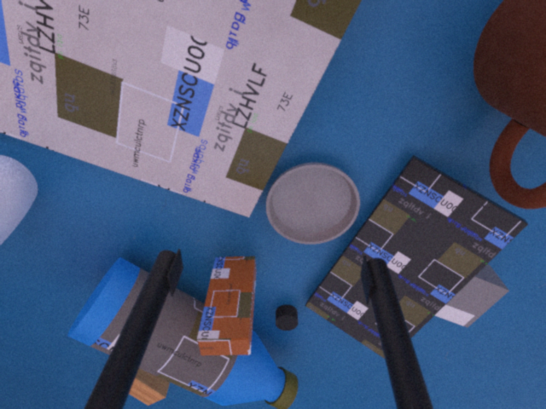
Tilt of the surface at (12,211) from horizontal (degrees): 85
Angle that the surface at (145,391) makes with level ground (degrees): 2
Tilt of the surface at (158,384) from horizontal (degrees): 90
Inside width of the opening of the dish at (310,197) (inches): 2
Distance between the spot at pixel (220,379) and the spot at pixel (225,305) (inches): 3
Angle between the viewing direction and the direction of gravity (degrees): 32
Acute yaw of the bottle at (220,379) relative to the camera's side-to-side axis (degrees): 40
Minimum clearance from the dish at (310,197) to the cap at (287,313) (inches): 3
